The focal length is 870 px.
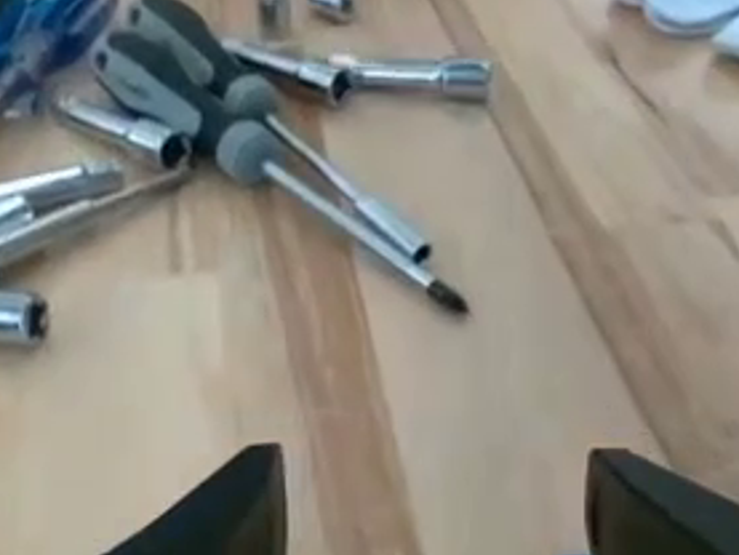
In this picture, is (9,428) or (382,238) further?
(382,238)

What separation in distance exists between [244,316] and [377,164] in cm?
9.6

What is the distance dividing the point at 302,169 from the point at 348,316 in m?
0.084

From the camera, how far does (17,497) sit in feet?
0.699

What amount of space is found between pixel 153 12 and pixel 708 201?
236 mm

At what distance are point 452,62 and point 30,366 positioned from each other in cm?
21.4

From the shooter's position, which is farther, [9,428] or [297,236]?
[297,236]

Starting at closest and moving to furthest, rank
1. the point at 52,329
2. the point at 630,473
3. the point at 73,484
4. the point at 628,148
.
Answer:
1. the point at 630,473
2. the point at 73,484
3. the point at 52,329
4. the point at 628,148

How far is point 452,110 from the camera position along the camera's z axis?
0.366 meters

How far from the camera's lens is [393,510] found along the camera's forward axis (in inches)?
8.34

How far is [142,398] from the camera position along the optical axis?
23.9 cm

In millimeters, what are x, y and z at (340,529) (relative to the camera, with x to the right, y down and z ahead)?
(-7, 62, 207)

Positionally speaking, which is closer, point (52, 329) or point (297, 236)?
point (52, 329)

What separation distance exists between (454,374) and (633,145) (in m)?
0.150

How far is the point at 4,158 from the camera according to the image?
0.332 meters

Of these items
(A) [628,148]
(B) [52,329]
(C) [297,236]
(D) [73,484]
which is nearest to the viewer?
(D) [73,484]

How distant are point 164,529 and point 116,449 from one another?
0.157 m

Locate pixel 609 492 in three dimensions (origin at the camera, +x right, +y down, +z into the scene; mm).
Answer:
(27, 24, 96)

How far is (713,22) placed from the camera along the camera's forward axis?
0.416 metres

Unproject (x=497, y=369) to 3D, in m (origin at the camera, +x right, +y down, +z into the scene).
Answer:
(0.037, 0.027, 0.250)

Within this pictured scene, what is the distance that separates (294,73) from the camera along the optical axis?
36.6 cm

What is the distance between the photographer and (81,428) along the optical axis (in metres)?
0.230

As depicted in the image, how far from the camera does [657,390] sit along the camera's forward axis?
0.245m
